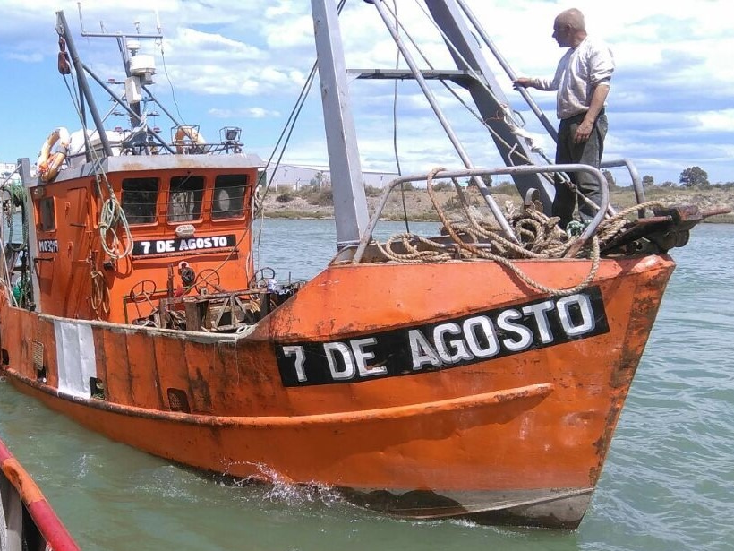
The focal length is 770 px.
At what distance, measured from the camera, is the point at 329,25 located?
5.71 m

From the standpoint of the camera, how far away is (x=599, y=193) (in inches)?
223

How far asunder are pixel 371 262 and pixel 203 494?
2416 mm

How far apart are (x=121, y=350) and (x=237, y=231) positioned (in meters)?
2.32

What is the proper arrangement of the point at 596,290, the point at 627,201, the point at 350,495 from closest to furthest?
the point at 596,290, the point at 350,495, the point at 627,201

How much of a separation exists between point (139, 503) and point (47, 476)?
1.20 m

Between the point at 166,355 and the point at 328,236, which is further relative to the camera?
the point at 328,236

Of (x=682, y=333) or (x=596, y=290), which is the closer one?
(x=596, y=290)

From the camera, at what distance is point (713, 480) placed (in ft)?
22.2

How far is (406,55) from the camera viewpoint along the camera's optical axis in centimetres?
562

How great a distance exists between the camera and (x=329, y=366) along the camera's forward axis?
5.16m

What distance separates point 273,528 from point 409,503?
3.29 ft

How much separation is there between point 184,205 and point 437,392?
4244mm

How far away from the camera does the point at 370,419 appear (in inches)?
201

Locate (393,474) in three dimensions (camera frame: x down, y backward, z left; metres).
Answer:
(1.36, -5.28, -0.18)

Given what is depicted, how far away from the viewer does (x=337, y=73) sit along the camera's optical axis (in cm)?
565

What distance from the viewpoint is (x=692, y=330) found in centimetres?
1379

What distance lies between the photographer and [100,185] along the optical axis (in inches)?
300

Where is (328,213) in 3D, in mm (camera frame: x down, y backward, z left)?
(-4455, -55748, 2743)

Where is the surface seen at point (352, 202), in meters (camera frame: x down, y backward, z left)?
(-0.53, -5.60, 0.11)

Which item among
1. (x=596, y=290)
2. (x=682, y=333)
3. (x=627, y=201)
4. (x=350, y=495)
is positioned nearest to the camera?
(x=596, y=290)

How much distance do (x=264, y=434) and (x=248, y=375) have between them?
18.3 inches

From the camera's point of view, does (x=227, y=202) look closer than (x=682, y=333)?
Yes
